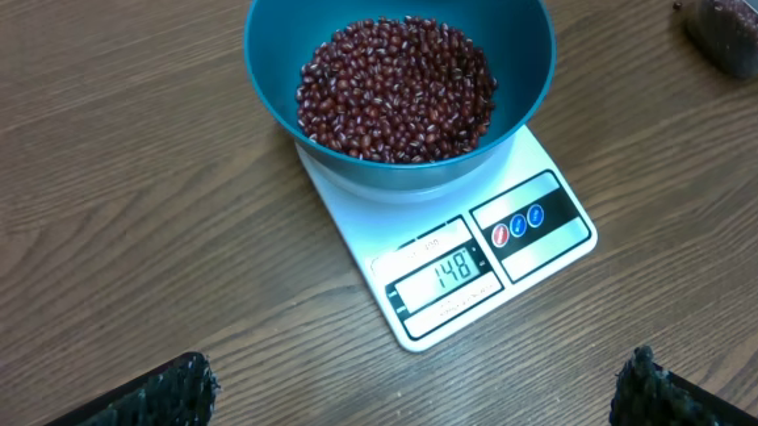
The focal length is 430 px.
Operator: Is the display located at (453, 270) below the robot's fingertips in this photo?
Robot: No.
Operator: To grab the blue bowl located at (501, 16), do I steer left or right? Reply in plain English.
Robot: To reach the blue bowl, the hand has to go right.
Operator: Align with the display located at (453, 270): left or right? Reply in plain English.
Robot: Horizontally, the display located at (453, 270) is offset from the gripper to the right.
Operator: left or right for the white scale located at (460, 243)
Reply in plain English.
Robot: For alignment with the white scale, the direction of travel is right.
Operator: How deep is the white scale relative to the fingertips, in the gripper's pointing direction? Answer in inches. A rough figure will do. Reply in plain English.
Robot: The remaining forward travel before the fingers are even with the white scale is 7 inches.
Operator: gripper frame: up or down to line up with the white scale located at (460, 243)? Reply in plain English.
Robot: For pointing at the white scale located at (460, 243), the required vertical shift in gripper coordinates is down.
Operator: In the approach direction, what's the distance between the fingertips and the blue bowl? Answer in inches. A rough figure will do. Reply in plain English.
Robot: Along the tool axis, the blue bowl sits beyond the tool tip by 9 inches.
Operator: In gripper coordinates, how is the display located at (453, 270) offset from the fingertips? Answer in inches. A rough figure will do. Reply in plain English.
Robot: In the end effector's frame, the offset from the fingertips to the display located at (453, 270) is 1 inch right, 3 inches down and 6 inches forward.
